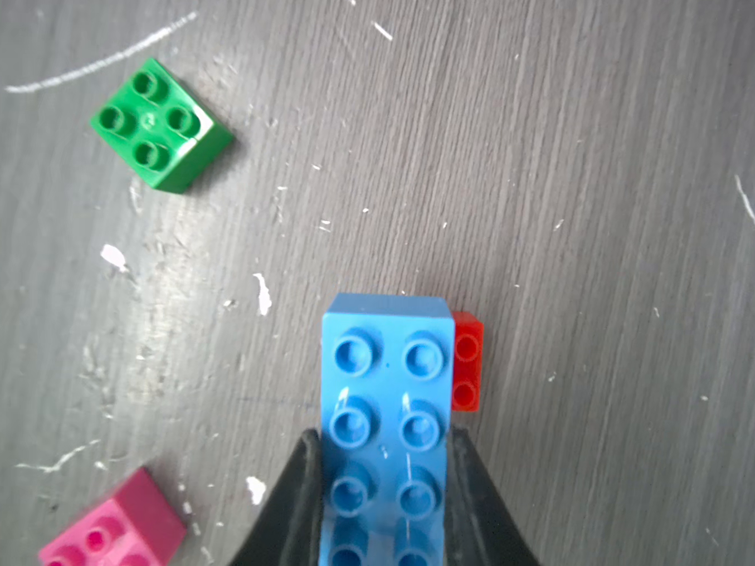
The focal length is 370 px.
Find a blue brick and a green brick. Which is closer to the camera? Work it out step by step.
Blue brick: at (387, 337), depth ≈ 8.8 cm
Green brick: at (153, 123), depth ≈ 13.2 cm
Compare the depths: 8.8 < 13.2
Closer to the camera: blue brick
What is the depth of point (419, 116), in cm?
15.6
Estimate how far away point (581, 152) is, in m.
0.160
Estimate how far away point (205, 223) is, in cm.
15.2
